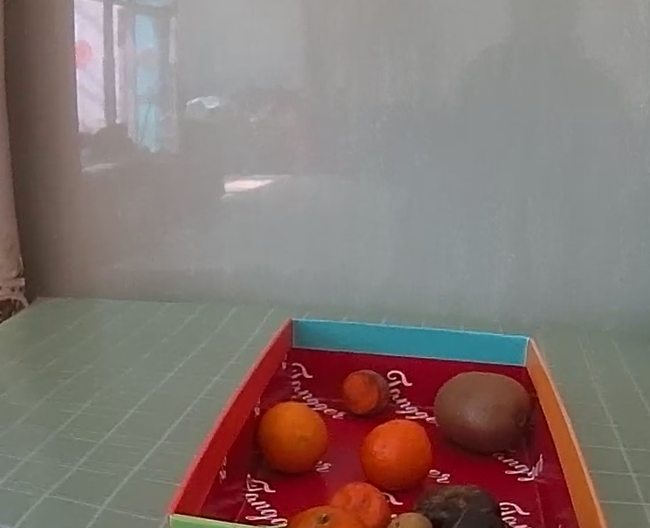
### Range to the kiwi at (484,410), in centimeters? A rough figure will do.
36 cm or so.

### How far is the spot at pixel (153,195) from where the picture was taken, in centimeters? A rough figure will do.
70 cm from the camera.

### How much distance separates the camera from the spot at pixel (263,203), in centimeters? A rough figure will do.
The camera is 68 cm from the spot at pixel (263,203).

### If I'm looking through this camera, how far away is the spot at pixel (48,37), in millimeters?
Its depth is about 690 mm.

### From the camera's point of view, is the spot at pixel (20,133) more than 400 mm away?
yep

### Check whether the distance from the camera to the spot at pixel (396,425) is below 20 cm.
nope

